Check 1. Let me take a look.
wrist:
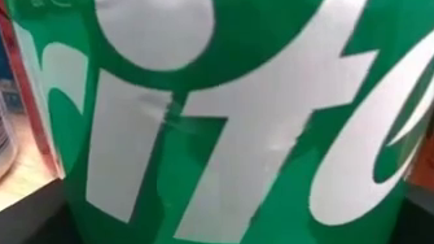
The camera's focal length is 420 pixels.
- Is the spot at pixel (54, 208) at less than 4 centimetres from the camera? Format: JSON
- {"estimate": false}
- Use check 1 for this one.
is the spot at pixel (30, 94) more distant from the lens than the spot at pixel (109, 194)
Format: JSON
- {"estimate": true}
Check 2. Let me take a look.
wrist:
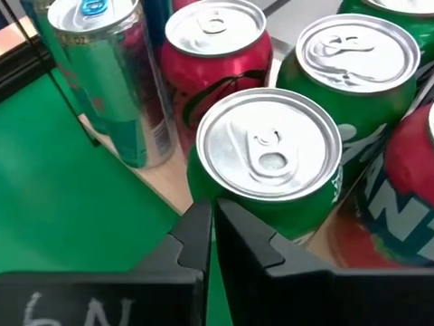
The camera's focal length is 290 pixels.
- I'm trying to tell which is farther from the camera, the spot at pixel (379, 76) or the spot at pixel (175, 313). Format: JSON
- {"estimate": "spot at pixel (379, 76)"}
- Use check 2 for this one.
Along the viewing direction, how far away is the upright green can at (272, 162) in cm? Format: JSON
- {"estimate_cm": 11.0}
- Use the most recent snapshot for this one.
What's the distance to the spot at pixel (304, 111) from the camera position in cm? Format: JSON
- {"estimate_cm": 12.2}
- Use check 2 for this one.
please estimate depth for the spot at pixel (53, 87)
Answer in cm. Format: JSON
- {"estimate_cm": 38.4}
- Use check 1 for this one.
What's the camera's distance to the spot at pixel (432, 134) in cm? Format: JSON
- {"estimate_cm": 11.7}
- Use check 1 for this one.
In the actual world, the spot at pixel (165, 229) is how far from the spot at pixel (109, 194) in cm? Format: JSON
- {"estimate_cm": 1.0}
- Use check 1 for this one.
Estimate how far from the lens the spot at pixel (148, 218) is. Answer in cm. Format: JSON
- {"estimate_cm": 6.4}
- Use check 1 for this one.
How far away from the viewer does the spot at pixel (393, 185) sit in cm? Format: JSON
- {"estimate_cm": 6.8}
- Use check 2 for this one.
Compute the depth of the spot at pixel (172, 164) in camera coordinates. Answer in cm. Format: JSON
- {"estimate_cm": 25.4}
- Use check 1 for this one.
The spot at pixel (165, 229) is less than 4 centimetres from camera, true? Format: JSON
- {"estimate": false}
